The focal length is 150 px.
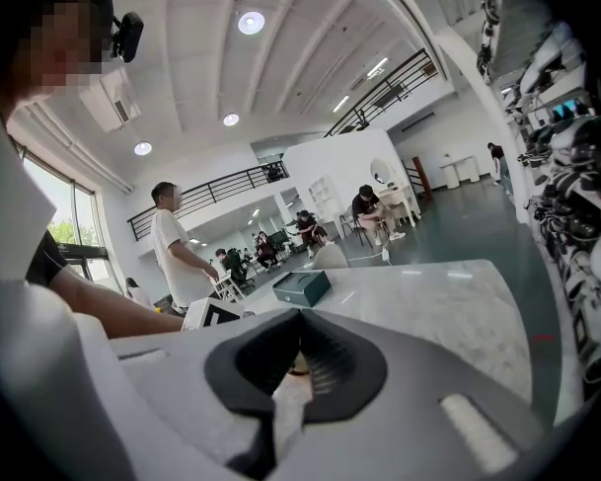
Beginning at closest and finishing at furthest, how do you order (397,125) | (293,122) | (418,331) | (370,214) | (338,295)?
1. (418,331)
2. (338,295)
3. (370,214)
4. (397,125)
5. (293,122)

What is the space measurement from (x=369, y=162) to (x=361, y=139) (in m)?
0.600

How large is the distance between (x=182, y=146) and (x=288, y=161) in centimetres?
436.7

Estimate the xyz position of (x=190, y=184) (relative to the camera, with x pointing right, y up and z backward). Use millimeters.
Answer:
(-3965, 2001, -4421)

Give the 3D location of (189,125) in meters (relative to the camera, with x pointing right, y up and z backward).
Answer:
(-4.406, 4.499, -4.102)

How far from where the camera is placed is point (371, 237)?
10.369ft

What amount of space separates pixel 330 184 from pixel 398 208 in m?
2.209

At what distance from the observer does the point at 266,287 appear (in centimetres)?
99.6

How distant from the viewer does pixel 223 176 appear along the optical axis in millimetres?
4954

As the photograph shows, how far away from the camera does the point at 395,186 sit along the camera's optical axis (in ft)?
9.112

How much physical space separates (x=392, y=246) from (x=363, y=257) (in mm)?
546

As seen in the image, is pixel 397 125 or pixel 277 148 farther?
pixel 277 148

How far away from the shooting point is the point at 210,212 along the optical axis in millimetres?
4647

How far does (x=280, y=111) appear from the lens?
19.204ft

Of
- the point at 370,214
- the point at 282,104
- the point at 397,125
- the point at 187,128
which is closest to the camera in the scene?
the point at 370,214

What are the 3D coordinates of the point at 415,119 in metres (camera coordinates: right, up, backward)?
(3.663, 3.792, -3.101)

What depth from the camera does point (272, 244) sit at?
480.0 cm

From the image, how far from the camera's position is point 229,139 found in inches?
197.55

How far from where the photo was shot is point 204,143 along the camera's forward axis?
4587 mm

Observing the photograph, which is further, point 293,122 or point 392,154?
point 293,122

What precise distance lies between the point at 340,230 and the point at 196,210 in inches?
190.25

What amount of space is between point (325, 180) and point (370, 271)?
4.307 meters

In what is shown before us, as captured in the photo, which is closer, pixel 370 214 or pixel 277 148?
pixel 370 214
